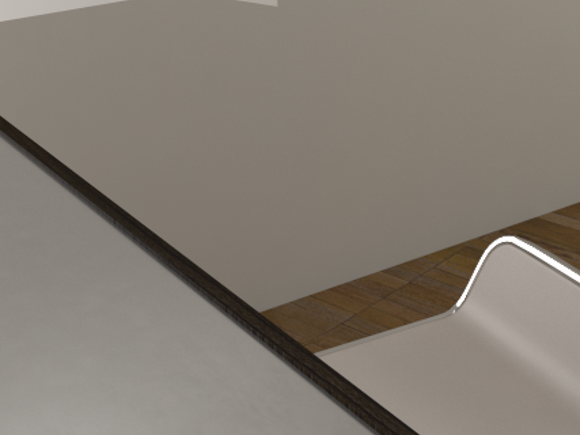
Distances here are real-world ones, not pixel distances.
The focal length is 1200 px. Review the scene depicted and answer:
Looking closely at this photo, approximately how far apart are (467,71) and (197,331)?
8.31ft

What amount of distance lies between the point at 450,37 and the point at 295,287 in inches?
31.1

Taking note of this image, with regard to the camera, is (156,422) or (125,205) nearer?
(156,422)

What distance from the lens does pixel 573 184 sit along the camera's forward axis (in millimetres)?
3708

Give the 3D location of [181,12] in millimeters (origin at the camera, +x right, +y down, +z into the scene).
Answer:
(-245, -464, 2760)

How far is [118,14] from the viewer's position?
8.79ft

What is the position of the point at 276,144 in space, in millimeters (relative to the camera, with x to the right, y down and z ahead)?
(-33, -182, 3031)

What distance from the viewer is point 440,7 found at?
3.17 m

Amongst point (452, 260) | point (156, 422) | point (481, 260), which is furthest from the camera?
point (452, 260)

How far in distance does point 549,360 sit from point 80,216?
2.30 feet

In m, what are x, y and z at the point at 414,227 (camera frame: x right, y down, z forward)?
(0.35, 0.03, 3.40)

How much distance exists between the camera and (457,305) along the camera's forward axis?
1666 mm

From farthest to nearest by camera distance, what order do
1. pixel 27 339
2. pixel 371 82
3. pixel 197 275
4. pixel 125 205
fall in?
pixel 371 82 → pixel 125 205 → pixel 197 275 → pixel 27 339

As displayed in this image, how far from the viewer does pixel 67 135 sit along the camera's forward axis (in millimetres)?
2712

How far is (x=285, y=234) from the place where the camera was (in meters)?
3.15

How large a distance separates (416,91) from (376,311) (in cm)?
60

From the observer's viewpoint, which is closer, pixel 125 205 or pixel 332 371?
pixel 332 371

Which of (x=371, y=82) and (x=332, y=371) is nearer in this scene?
(x=332, y=371)

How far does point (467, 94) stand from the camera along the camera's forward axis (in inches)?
131

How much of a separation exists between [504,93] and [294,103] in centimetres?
72

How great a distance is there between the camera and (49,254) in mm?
998

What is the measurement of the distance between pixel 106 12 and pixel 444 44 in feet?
3.24

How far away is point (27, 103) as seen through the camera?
2637 mm
